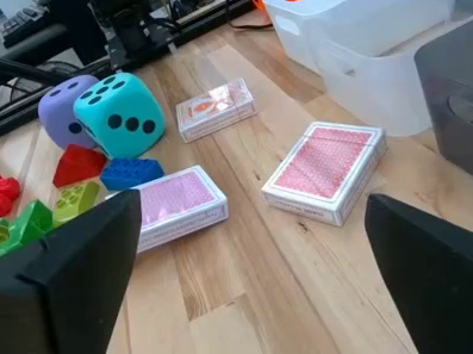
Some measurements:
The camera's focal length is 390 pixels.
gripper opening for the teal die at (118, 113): 82 mm
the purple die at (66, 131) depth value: 511 mm
